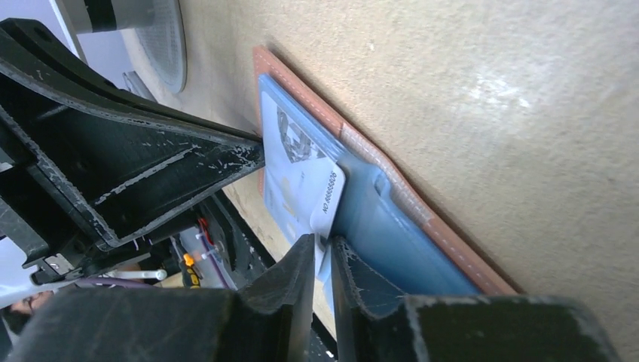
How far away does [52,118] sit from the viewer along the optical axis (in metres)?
0.133

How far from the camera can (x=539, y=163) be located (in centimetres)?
6.9

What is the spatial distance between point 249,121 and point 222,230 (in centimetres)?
15.5

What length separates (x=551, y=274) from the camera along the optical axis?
0.075 meters

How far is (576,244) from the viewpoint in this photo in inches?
2.70

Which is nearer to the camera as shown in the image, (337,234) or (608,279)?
(608,279)

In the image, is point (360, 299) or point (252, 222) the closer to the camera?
point (360, 299)

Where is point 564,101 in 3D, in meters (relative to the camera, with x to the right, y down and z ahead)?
(0.045, -0.016, 0.061)

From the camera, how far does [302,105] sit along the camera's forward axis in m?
0.133

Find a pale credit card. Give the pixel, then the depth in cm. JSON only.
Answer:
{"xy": [329, 197], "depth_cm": 13.0}

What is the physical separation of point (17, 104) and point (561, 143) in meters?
0.178

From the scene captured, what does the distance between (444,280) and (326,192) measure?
0.054m

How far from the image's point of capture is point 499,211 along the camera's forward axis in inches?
3.17

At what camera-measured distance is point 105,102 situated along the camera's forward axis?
138mm

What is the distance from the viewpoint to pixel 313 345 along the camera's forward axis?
0.792 ft

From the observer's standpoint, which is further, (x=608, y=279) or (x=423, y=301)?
(x=608, y=279)

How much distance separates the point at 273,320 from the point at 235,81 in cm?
17.0

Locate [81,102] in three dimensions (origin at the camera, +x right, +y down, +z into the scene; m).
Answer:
(-0.097, -0.033, 0.129)

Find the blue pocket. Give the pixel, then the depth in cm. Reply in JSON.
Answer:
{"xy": [392, 234], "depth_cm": 11.3}
